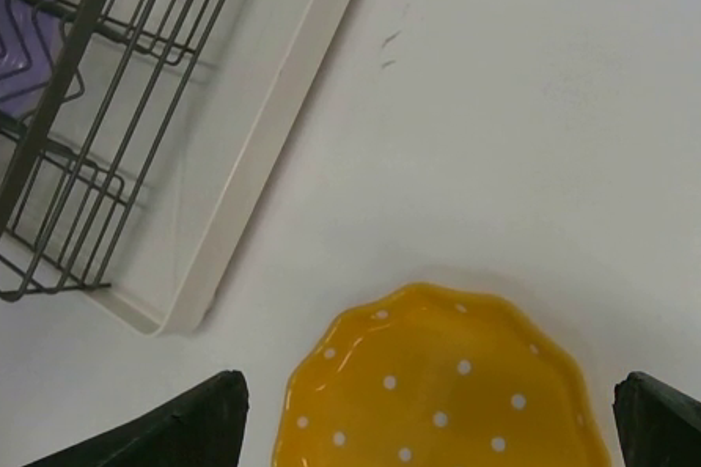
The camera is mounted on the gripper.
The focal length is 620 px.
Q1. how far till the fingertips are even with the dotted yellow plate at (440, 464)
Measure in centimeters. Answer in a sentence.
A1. Along where the gripper points, the separation between its tips and the dotted yellow plate at (440, 464) is 7.2 centimeters.

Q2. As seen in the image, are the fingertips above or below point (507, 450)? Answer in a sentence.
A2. In the image, the fingertips are above point (507, 450).

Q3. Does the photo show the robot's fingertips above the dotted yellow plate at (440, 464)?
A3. Yes.

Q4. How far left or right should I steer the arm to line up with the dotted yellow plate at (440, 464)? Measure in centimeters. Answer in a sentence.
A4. Seen from the wrist camera, the dotted yellow plate at (440, 464) is offset from the fingertips by 0.4 centimeters right.

